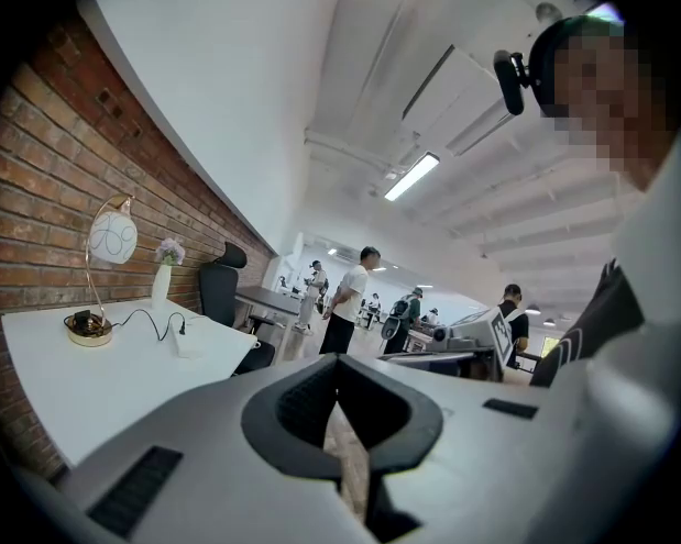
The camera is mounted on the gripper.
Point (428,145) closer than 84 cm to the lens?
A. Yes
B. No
B.

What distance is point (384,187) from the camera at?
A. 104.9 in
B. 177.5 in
A.

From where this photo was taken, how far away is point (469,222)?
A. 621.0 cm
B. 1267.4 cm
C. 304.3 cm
C.

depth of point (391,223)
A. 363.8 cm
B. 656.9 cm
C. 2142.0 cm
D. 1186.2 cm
A.

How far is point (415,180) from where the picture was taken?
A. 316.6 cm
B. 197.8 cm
B.

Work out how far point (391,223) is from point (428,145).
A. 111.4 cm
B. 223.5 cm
B.

